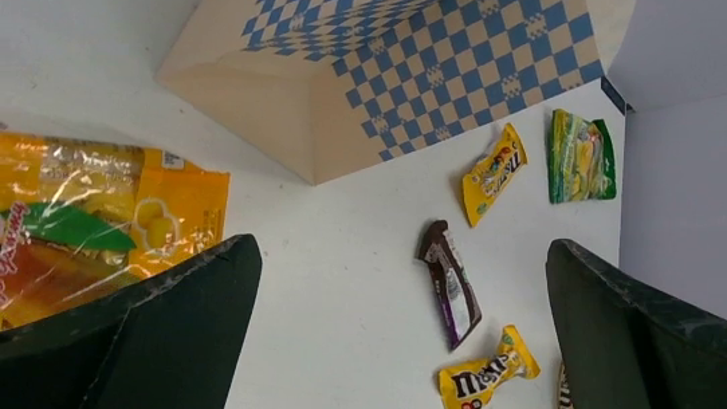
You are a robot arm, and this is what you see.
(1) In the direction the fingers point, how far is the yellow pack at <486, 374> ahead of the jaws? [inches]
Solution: 4.5 in
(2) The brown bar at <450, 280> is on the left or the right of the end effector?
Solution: Right
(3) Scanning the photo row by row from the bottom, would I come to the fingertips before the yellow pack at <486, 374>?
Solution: No
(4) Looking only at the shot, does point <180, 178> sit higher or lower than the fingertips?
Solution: Higher
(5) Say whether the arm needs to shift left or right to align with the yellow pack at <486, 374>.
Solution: Right
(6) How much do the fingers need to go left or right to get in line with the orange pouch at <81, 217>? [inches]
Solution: Left by 6.6 in
